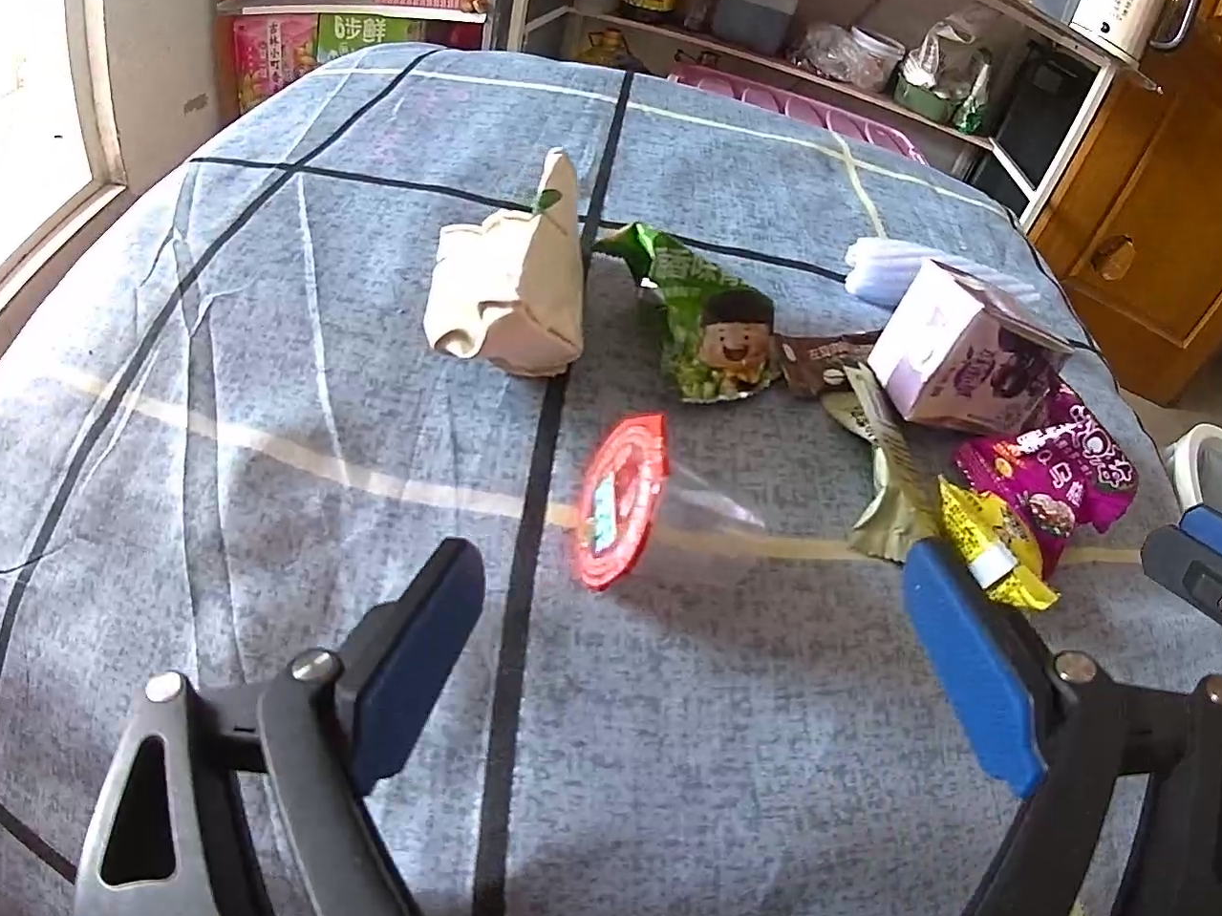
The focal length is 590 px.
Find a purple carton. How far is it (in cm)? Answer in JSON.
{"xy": [971, 355], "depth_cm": 18.7}
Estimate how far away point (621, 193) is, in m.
0.290
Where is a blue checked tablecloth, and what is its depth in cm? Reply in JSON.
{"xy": [269, 394], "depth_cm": 15.5}
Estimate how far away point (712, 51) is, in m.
1.108
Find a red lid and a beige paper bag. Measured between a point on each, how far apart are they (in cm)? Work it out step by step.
Red lid: at (624, 500), depth ≈ 13.8 cm
Beige paper bag: at (507, 290), depth ≈ 15.8 cm
Difference in the image plane ≈ 6.4 cm
Depth difference = 15.8 - 13.8 = 2.0 cm
Distance = √(difference in the image plane² + depth difference²) = √(6.4² + 2.0²) = 6.7 cm
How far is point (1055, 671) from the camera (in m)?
0.066
